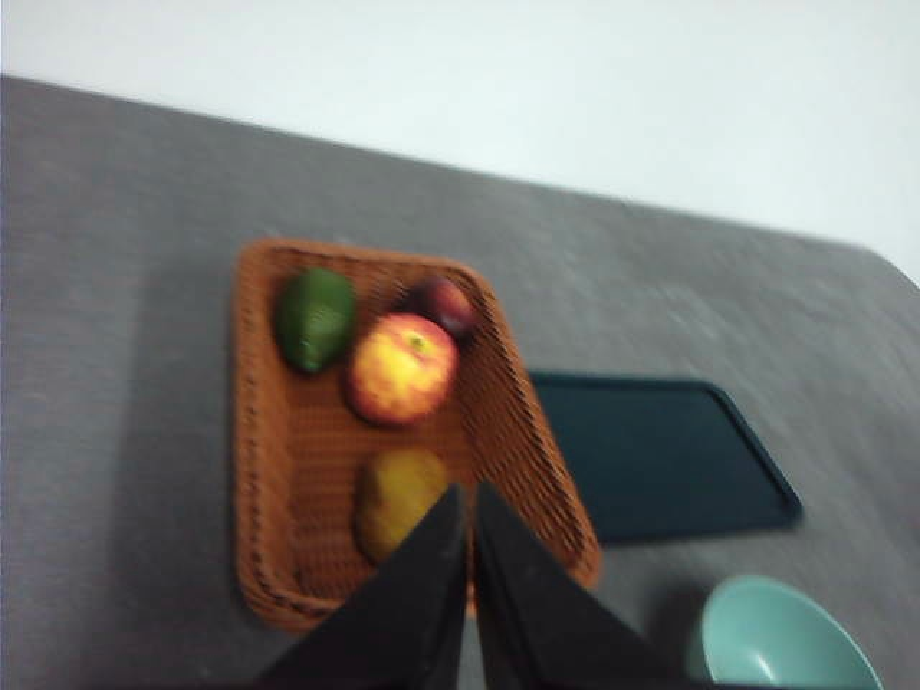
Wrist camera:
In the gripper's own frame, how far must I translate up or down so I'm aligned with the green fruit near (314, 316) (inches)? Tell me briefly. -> It's 2.5 in down.
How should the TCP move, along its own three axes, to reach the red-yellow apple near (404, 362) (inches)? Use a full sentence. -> You'd move 1.7 in to the left, 3.3 in down and 10.8 in forward.
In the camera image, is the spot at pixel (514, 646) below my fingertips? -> Yes.
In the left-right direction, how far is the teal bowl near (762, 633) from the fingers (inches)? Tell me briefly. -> Estimate: 7.4 in to the right.
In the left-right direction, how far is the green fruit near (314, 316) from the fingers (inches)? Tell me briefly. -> Estimate: 4.2 in to the left.
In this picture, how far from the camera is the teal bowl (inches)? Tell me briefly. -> I'd say 16.7 in.
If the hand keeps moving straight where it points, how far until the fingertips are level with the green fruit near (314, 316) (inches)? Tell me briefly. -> Close to 12.2 in.
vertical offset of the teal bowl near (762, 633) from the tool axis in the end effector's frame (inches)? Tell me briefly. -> Shift 9.9 in down.
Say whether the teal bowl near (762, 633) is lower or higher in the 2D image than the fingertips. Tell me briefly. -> In the 2D image, the teal bowl near (762, 633) appears lower than the fingertips.
